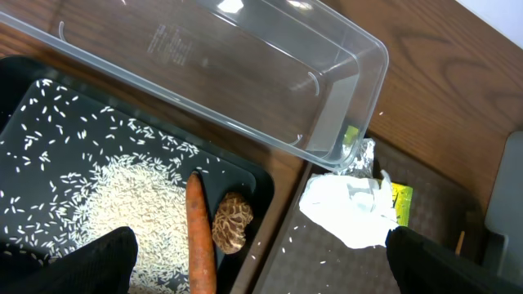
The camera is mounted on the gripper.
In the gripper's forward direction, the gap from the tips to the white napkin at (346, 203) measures 17.9 centimeters.
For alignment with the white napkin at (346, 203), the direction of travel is right.
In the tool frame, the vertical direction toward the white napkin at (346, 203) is down.
